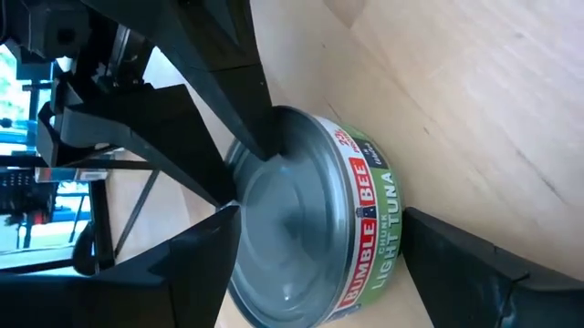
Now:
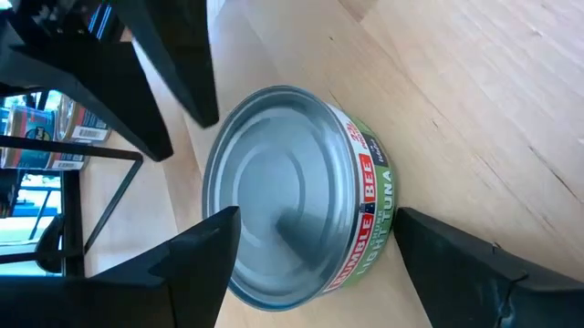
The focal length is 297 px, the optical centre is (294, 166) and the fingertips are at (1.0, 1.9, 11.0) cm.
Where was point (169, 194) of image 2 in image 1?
[187, 201]
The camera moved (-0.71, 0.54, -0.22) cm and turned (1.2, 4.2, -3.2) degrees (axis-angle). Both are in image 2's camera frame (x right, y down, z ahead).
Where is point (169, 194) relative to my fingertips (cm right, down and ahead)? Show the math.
Same point in image 1: (187, 201)
Lens distortion: small, but there's too little parallax to triangulate reliably
Estimated depth ≈ 21.9 cm
Right of the camera = (x - centre x) · depth / focal length = (169 - 294) · 21.9 / 297 = -9.2 cm
Down from the camera = (y - centre y) · depth / focal length = (194 - 166) · 21.9 / 297 = 2.1 cm
Offset = (right, down, depth) - fingertips = (-9.2, 2.1, 21.9) - (1.0, 1.9, 11.0) = (-10.2, 0.2, 10.9) cm
Between the fingers? no
